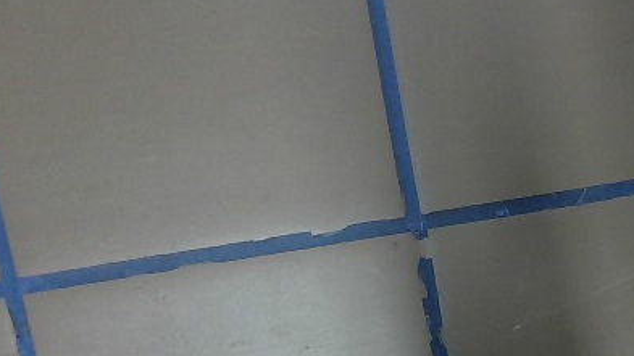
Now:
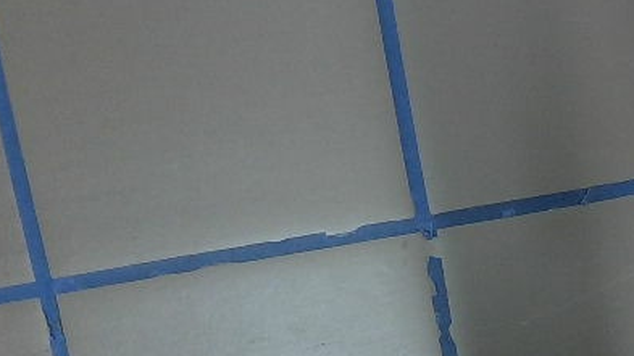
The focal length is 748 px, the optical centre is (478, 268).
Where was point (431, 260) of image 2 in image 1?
[422, 261]
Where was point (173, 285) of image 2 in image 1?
[149, 286]
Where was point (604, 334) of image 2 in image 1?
[599, 338]
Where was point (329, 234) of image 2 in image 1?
[315, 233]
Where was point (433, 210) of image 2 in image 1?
[423, 209]
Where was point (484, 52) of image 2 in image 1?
[479, 45]
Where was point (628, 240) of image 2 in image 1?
[624, 242]
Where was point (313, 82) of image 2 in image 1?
[299, 74]
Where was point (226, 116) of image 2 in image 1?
[207, 108]
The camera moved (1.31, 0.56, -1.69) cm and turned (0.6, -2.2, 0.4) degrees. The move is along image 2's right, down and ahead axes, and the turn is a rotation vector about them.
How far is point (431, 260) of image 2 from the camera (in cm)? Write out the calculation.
Match in image 1: (422, 261)
Lens distortion: small
Without the rotation = (422, 261) rotated by (-0.6, 2.2, -0.4) degrees = (451, 269)
Disparity in x = 451 - 431 = 20 px
Pixels from centre = 451 - 478 = -27 px
Depth = (focal length * move right - pixels from centre * move ahead) / disparity = (748 * 1.31 - (-27) * (-1.69)) / 20 = (979.88 - 45.63) / 20 = 934.25 / 20 = 46.7 cm
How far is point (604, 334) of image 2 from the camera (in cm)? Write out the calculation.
Match in image 1: (599, 338)
Lens distortion: small
Without the rotation = (599, 338) rotated by (-0.6, 2.2, -0.4) degrees = (629, 345)
Disparity in x = 629 - 604 = 25 px
Pixels from centre = 629 - 478 = 151 px
Depth = (focal length * move right - pixels from centre * move ahead) / disparity = (748 * 1.31 - 151 * (-1.69)) / 25 = (979.88 - (-255.19)) / 25 = 1235.07 / 25 = 49.4 cm
